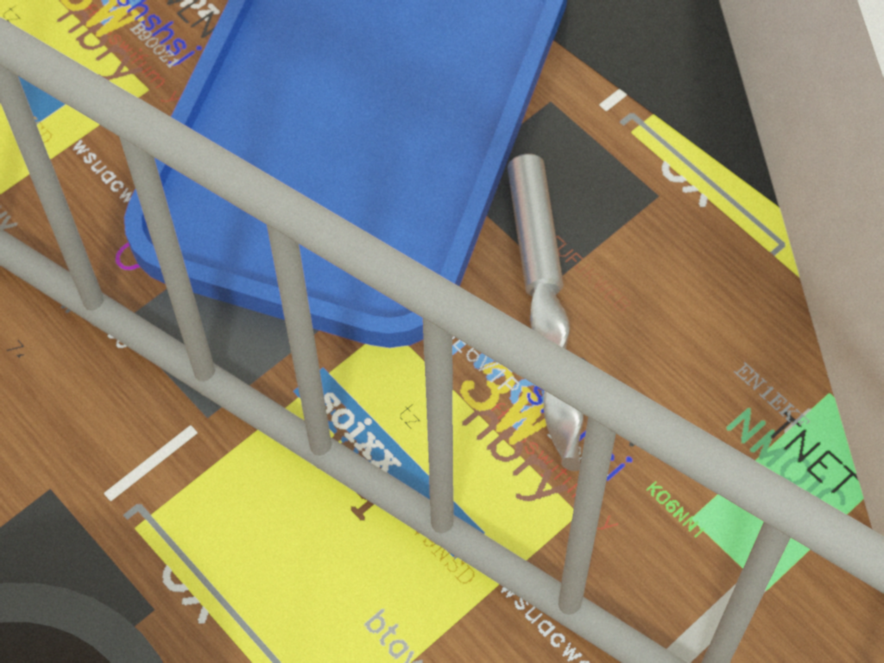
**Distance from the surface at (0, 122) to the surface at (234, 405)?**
roughly 5.8 inches

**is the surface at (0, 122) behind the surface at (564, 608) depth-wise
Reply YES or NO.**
YES

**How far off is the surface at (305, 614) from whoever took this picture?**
roughly 20.3 inches

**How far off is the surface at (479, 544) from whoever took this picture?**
roughly 20.2 inches

